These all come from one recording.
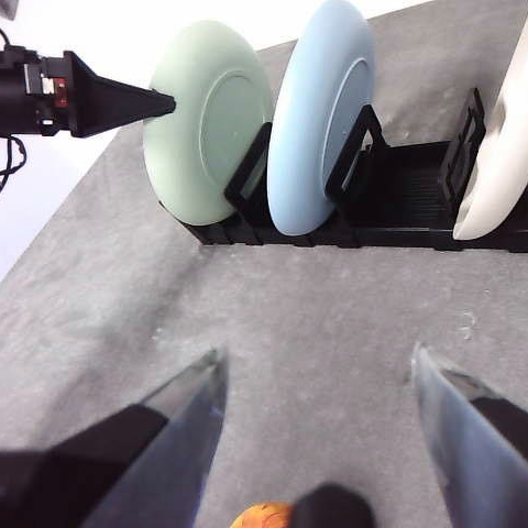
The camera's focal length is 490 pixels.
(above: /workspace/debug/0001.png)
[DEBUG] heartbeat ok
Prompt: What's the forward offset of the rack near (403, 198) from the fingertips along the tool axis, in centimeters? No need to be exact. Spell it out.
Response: thirty-four centimetres

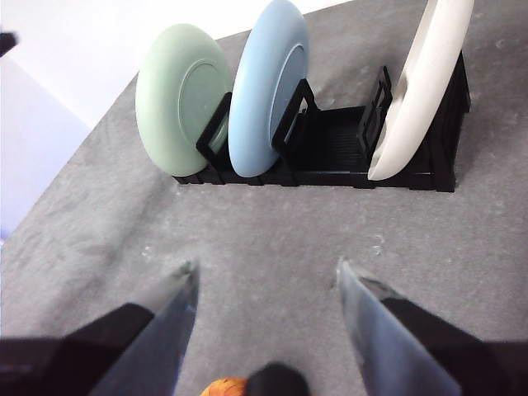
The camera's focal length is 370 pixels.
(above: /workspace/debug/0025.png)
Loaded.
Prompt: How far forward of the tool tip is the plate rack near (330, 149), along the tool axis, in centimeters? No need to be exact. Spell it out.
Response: thirty-four centimetres

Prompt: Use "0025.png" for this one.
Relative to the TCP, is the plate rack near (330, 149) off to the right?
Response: yes

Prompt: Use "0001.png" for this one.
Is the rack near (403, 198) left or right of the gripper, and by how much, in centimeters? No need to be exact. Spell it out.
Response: right: eight centimetres

